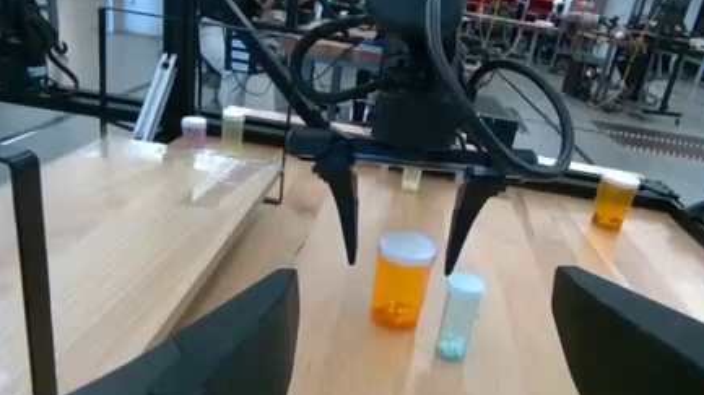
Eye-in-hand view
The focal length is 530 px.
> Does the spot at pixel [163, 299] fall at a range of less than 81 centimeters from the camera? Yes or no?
yes
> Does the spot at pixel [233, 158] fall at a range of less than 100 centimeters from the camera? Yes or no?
yes
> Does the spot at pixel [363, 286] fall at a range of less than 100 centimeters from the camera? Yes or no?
yes
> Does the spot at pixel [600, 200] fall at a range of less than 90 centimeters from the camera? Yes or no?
yes
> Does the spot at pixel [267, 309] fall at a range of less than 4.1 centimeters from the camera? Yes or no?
no
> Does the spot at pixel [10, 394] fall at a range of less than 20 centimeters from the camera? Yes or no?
no
